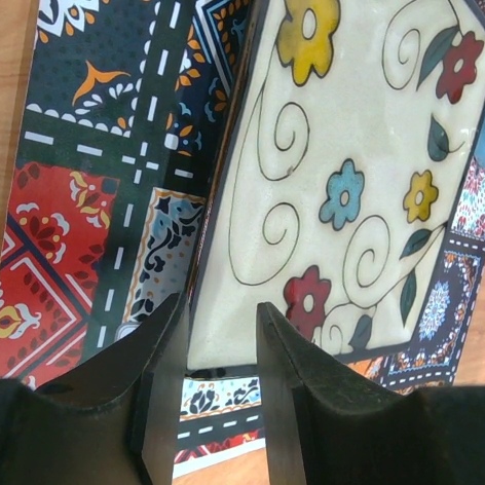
measured fingertip distance to the square flowered plate at (363,87) (meters) = 0.137
TCP lateral offset to the placemat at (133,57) (meters) = left: 0.030
remaining stroke from fingertips to the placemat (meters) = 0.061
